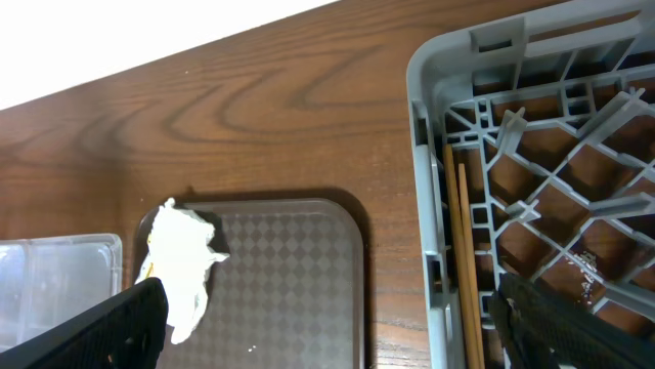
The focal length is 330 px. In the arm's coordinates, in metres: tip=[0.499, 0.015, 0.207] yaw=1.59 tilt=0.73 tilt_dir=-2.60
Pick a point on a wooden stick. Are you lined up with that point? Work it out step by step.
Wooden stick: at (463, 169)
Where the gripper would land if lowered straight down: (426, 265)
Gap right in the picture ≈ 0.034 m
Gap up in the picture ≈ 0.077 m
Picture right, in the arm's axes = (cos(yaw), sin(yaw)) = (cos(1.59), sin(1.59)) = (-0.019, 1.000)
Picture up, in the arm's axes = (-sin(yaw), cos(yaw)) = (-1.000, -0.019)
Move = gap right × picture right + gap up × picture up = 0.034 × (-0.019, 1.000) + 0.077 × (-1.000, -0.019) = (-0.078, 0.033) m
Goal = tip + move = (0.499, 0.015) + (-0.078, 0.033) = (0.421, 0.048) m
Length of the move = √((-0.078)² + 0.033²) = 0.085 m
Lined up (within 0.02 m)? 0.085 ≥ 0.02, so no
